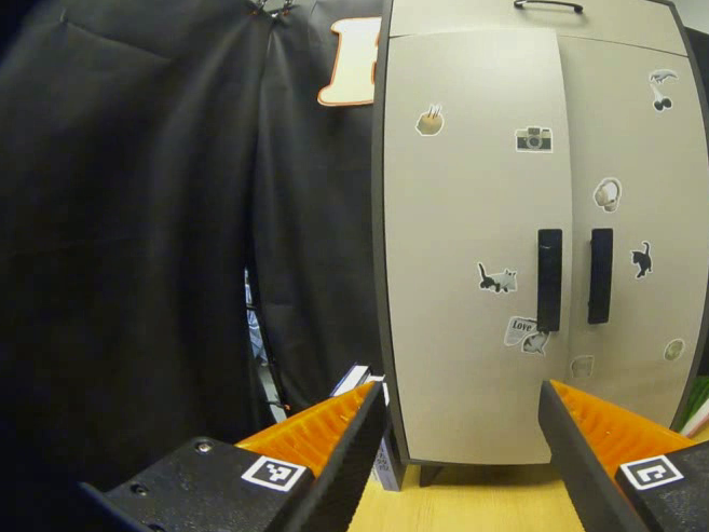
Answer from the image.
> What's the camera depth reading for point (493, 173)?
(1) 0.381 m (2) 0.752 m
(1)
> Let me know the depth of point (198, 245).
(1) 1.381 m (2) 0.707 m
(2)
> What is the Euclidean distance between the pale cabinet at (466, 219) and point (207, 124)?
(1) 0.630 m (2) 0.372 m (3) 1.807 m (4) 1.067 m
(1)
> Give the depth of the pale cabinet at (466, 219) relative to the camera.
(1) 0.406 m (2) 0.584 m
(1)
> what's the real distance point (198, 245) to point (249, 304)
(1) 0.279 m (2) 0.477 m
(1)
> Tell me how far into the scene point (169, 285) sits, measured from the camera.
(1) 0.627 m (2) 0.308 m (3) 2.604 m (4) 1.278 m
(1)
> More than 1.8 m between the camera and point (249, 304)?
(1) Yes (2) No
(2)
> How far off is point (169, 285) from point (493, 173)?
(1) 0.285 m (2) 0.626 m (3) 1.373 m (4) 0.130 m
(2)
